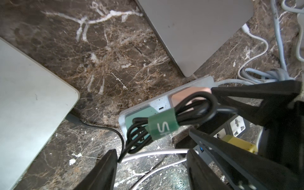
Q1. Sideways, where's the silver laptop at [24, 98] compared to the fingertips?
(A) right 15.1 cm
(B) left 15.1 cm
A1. B

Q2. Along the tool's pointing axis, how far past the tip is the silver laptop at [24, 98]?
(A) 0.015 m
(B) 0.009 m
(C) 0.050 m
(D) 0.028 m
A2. C

